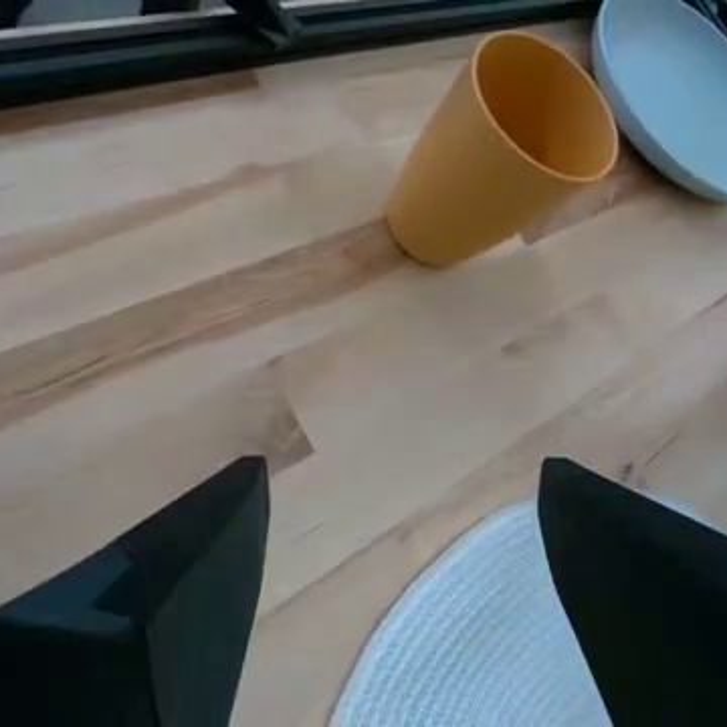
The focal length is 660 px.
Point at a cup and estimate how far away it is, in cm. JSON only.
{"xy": [530, 81], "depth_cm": 30.9}
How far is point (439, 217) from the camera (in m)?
0.316
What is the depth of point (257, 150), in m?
0.336
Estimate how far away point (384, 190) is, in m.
0.363
